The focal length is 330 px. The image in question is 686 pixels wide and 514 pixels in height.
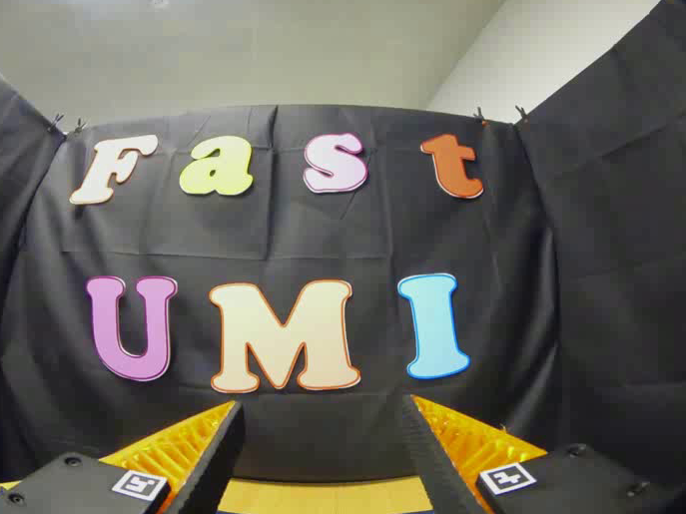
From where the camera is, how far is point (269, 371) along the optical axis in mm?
690

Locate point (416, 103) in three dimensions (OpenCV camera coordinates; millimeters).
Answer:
(621, -1415, 2271)

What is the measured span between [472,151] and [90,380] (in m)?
1.471

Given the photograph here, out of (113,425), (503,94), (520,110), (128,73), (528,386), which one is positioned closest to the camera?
(113,425)

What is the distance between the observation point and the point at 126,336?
0.673m

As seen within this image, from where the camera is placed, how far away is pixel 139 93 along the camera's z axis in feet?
6.269

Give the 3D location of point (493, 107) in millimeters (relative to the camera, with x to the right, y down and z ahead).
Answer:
(830, -913, 1407)

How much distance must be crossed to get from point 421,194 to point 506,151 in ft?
1.475

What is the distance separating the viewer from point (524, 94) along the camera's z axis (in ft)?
3.794

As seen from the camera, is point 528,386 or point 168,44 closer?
point 528,386

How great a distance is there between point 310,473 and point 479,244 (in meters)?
0.856

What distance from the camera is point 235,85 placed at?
2031 millimetres

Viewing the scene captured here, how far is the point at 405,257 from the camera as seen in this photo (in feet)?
2.752

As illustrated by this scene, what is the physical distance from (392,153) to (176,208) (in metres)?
0.699

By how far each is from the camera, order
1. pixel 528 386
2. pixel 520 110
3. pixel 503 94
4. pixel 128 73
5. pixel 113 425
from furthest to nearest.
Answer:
pixel 128 73 → pixel 503 94 → pixel 520 110 → pixel 528 386 → pixel 113 425

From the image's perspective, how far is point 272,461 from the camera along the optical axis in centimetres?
62.5

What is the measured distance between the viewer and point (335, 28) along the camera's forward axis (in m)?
1.537

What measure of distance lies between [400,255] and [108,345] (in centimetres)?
85.1

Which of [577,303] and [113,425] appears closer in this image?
[113,425]

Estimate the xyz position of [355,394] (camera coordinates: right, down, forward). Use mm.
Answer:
(36, 373, 697)

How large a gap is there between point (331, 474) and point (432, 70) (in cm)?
258.8

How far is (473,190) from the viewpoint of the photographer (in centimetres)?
93.7
